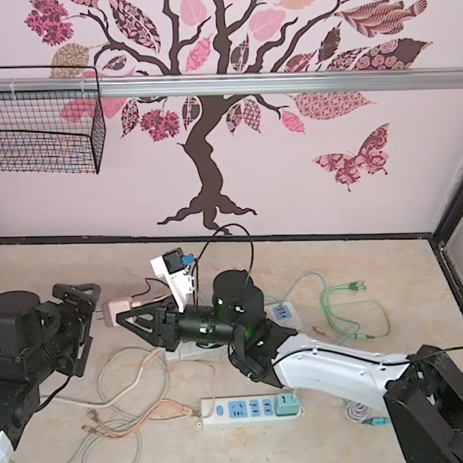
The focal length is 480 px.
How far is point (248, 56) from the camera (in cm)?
93.3
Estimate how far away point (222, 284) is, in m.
0.676
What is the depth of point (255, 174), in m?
1.153
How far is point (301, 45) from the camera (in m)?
0.914
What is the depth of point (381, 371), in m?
0.543
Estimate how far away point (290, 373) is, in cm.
64.3
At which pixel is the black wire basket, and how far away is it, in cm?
(42, 119), 96.8 cm
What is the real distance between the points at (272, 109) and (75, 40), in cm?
41.4
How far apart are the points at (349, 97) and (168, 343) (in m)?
0.664
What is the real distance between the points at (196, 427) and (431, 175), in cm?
82.3
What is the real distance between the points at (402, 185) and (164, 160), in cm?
58.5
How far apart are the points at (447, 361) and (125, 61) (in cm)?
76.6
